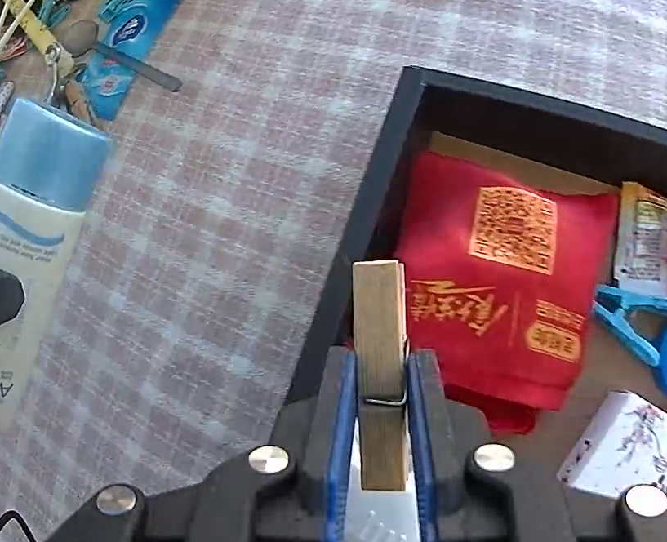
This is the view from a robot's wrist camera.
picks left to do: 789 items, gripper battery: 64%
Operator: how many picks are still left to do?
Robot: there are 789 items left to pick.
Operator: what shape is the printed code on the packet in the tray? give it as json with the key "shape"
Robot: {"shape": "square"}
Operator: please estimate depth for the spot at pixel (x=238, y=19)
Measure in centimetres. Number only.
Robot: 32
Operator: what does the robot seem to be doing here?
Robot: it seems to be moving a wooden clothespin into or out of the black-rimmed tray.
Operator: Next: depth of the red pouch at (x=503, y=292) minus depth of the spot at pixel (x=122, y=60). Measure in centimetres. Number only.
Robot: -14
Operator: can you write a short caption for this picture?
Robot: a gripper holds a small item over a dark-edged tray of odds and ends on a checked cloth.
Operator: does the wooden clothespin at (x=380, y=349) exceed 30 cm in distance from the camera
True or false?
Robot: False.
